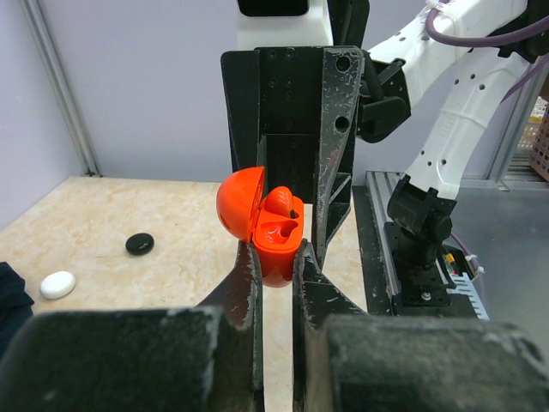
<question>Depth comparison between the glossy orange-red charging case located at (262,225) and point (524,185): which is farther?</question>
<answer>point (524,185)</answer>
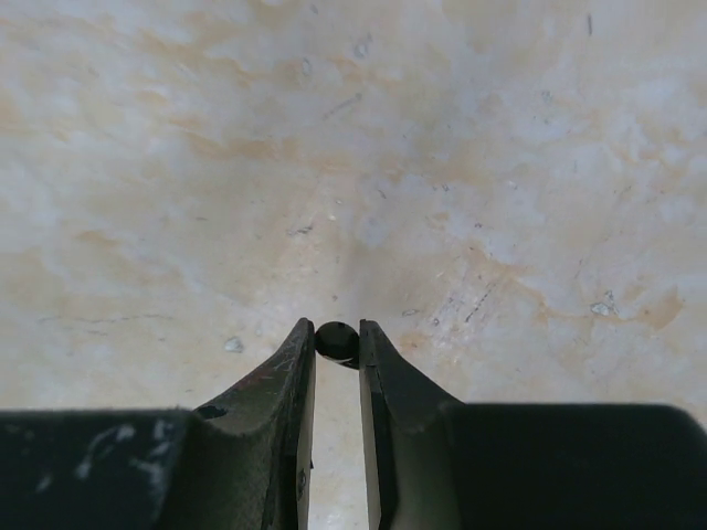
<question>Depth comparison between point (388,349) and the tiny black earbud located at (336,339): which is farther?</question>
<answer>tiny black earbud located at (336,339)</answer>
